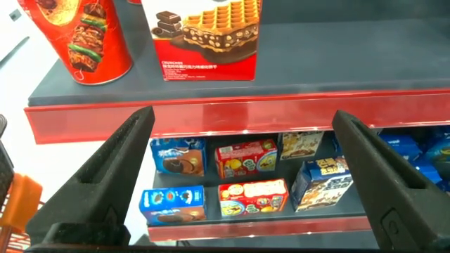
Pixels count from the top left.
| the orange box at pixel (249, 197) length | 14.1 centimetres. |
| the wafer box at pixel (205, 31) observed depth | 19.0 centimetres. |
